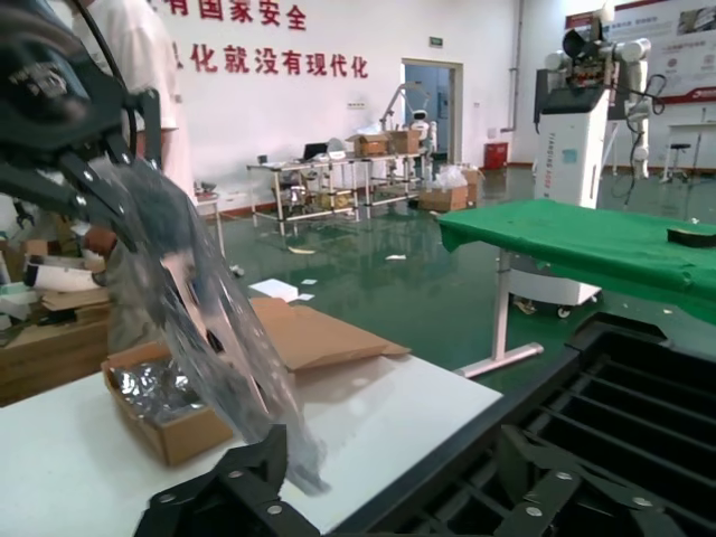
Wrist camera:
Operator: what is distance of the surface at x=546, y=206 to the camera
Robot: 172.7 centimetres.
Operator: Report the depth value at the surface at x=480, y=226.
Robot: 149.6 centimetres.
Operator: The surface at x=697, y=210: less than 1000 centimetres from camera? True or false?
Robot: True.
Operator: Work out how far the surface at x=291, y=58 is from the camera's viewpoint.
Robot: 518.6 centimetres.
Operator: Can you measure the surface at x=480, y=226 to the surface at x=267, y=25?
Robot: 458.6 centimetres.
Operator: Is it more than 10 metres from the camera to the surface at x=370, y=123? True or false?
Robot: False.
